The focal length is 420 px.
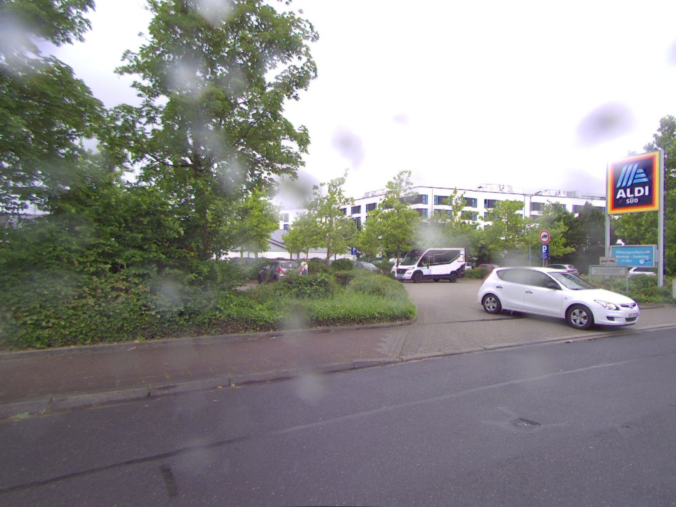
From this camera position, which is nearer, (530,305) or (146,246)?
(146,246)

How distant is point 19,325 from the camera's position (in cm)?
635

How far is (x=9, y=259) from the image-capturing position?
6644 mm

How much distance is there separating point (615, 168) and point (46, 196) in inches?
855

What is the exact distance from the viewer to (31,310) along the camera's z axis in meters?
6.42

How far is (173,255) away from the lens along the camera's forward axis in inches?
358

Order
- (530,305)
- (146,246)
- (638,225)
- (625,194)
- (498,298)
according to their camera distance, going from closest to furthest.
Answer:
(146,246) → (530,305) → (498,298) → (625,194) → (638,225)

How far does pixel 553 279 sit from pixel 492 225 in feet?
109

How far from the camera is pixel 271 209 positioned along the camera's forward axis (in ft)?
101

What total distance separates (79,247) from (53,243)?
378 mm

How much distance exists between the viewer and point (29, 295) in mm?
6416

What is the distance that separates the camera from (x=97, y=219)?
8.22m

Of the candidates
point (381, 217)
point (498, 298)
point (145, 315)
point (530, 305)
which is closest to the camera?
point (145, 315)

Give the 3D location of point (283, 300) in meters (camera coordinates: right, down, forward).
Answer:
(-1.28, 1.05, 9.68)

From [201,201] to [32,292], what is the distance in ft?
10.7

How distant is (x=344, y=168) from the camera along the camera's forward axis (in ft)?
107

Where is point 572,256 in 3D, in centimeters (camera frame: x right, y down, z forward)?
(3409, 46, 6093)

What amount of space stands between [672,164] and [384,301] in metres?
26.1

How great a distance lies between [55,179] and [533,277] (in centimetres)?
1187

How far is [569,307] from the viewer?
432 inches

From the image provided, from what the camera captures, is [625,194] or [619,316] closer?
[619,316]

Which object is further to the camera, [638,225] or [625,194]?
[638,225]

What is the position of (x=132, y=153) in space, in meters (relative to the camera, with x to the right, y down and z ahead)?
(-5.13, -2.39, 10.29)
